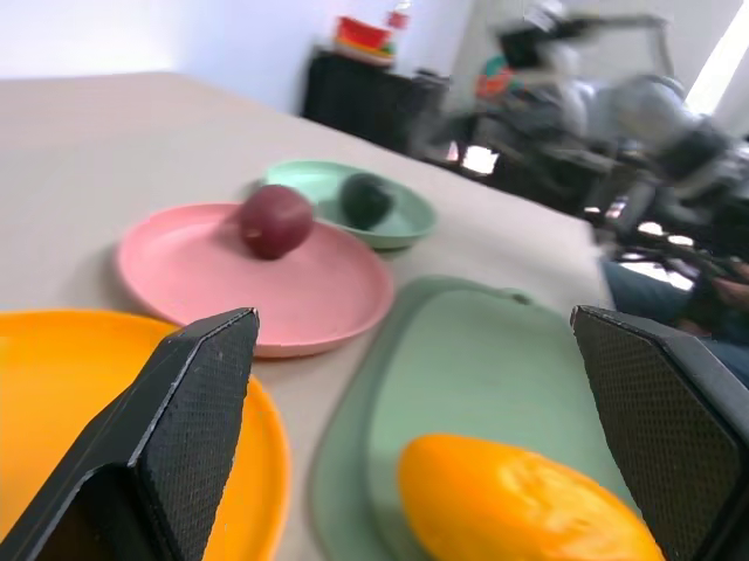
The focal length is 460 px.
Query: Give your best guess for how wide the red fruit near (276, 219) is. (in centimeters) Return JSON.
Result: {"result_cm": 6.4}
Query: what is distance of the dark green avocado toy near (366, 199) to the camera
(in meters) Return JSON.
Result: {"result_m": 0.461}
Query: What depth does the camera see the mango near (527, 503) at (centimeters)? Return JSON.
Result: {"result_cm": 17.0}
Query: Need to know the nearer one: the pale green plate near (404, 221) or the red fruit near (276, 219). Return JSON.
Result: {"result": "red fruit"}
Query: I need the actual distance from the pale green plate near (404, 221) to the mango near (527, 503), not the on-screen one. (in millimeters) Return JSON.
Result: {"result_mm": 376}
